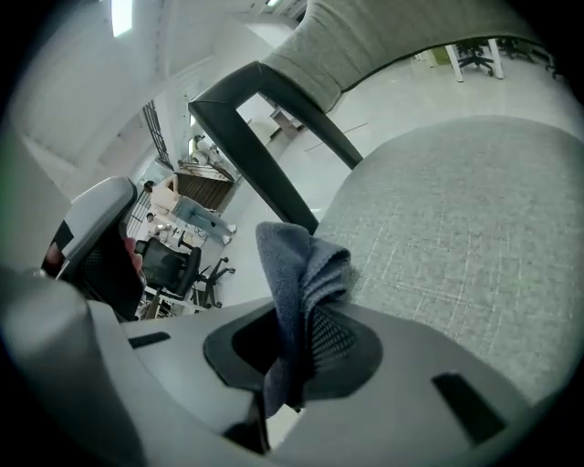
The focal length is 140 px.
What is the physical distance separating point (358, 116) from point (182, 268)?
2734 millimetres

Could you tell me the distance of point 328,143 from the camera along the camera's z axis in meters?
0.182

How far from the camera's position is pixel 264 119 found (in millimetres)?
2791

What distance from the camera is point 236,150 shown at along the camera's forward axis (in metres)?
0.113

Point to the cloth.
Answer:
(295, 265)

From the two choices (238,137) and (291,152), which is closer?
(238,137)

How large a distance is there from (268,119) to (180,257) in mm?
3392

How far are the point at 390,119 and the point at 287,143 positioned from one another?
2.293 metres

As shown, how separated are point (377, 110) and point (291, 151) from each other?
1490 millimetres

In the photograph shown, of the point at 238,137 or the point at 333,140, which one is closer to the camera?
the point at 238,137

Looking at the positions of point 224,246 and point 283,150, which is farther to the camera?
point 283,150

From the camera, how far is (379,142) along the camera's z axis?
84.6 cm

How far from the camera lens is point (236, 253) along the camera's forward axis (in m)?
1.576

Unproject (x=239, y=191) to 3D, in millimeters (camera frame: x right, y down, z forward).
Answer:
(-930, -617, 2106)

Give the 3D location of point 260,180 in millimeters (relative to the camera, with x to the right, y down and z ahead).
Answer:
(-36, -49, 132)

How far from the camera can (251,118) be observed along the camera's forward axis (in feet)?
9.357

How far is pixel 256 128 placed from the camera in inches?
114.24

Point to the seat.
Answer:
[456,219]

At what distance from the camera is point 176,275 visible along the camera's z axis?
3.932ft
